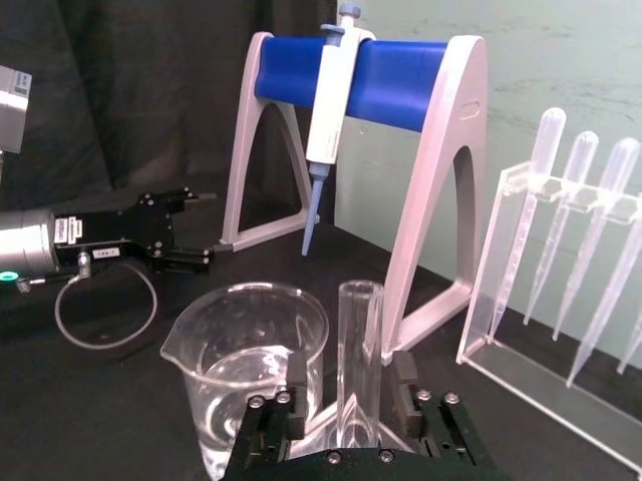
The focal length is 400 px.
distance the spot at <488, 44> and the spot at <364, 54>
In cm, please. Answer: 42
Depth estimate for the spot at <364, 54>, please. In cm, please. Answer: 36
If you stretched a string from the spot at <380, 270> straight to the spot at <94, 342>, how long would it be, in cm? Answer: 33
Determine the additional camera distance of the spot at <576, 330> over the spot at <434, 135>. In cm, please. Answer: 40
checking depth order, the spot at <524, 257> or the spot at <94, 342> nearer the camera? Answer: spot at <94, 342>
distance camera the spot at <380, 270>
In cm, please. Answer: 52
